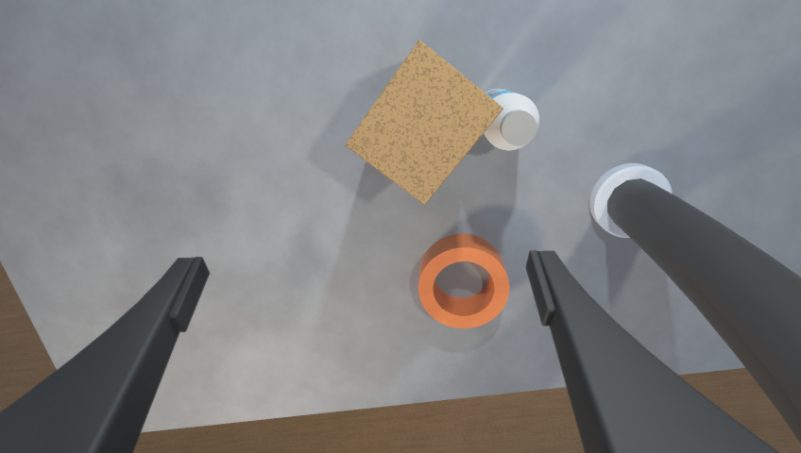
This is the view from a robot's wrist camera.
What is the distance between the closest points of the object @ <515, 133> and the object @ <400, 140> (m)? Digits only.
0.007

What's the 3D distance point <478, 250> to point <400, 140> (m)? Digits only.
0.252

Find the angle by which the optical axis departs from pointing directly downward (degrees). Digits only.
20

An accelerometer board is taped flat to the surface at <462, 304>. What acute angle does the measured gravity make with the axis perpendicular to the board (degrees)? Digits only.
90

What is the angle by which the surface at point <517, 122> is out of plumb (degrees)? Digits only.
90

